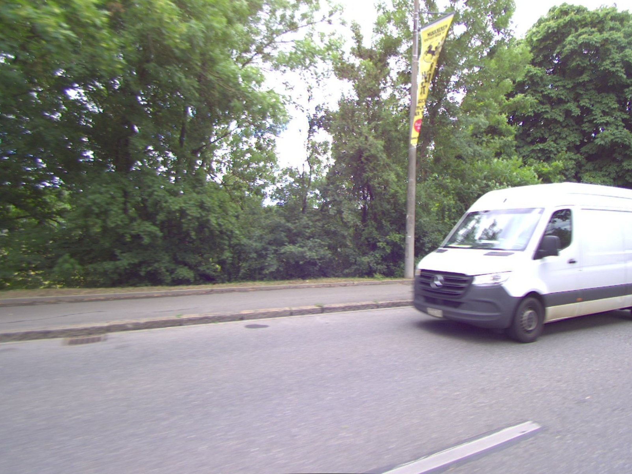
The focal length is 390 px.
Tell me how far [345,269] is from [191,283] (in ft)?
18.5

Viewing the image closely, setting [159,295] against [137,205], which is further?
[137,205]

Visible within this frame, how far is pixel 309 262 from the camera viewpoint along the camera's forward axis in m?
11.8

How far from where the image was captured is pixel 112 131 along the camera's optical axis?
38.1 ft

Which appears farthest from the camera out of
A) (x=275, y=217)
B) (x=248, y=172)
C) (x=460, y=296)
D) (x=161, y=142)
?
(x=248, y=172)

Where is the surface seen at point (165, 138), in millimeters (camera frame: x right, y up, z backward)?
(-4112, 2606, -10859)

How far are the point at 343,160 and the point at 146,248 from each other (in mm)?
6270

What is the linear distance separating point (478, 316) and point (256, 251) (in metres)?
6.66

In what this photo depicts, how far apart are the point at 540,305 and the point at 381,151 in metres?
7.25

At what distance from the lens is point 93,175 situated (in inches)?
380

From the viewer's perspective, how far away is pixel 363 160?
476 inches

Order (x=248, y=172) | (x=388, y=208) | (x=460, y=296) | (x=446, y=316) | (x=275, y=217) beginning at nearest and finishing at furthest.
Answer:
(x=460, y=296)
(x=446, y=316)
(x=275, y=217)
(x=388, y=208)
(x=248, y=172)

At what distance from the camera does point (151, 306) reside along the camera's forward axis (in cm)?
704

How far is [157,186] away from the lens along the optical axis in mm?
9273

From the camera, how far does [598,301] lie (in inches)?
272

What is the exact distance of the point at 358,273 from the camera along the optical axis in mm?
13434

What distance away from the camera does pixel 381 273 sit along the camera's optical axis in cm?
1276

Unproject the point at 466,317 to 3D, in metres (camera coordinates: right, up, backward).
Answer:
(2.74, -1.41, -6.97)

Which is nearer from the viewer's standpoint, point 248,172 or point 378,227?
point 378,227

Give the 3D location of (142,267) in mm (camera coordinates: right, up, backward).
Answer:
(-4362, -735, -9935)

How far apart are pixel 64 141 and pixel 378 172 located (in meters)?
8.62

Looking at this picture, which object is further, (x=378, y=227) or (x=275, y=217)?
(x=378, y=227)

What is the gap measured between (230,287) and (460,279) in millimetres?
5324
